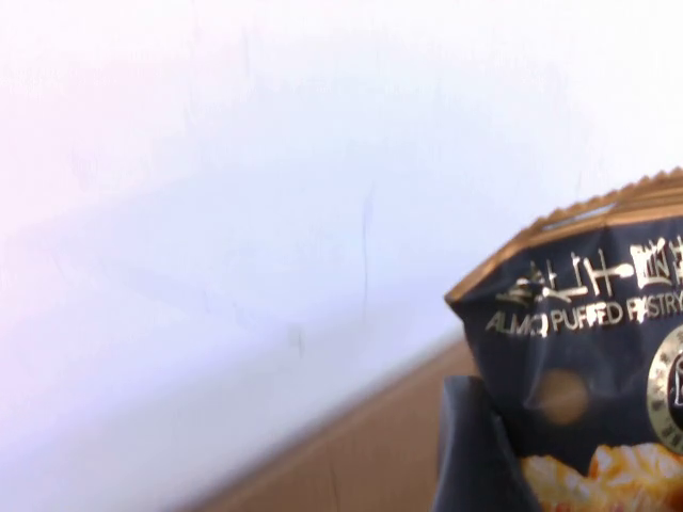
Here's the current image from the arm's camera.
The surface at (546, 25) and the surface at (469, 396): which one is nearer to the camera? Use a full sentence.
Of the two, the surface at (546, 25) and the surface at (469, 396), the one nearest the camera is the surface at (469, 396).
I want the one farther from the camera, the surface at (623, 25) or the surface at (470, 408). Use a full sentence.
Of the two, the surface at (623, 25) and the surface at (470, 408), the farther is the surface at (623, 25).
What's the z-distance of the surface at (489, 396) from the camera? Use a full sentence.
Along the camera's viewing axis, the surface at (489, 396) is 10.2 cm out.
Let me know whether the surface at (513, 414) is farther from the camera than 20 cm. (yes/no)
No
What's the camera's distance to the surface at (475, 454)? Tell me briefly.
The surface at (475, 454) is at a depth of 8.5 cm.
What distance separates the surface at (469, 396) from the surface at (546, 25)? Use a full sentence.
A string stretched from the surface at (469, 396) to the surface at (546, 25) would measure 31.3 cm.
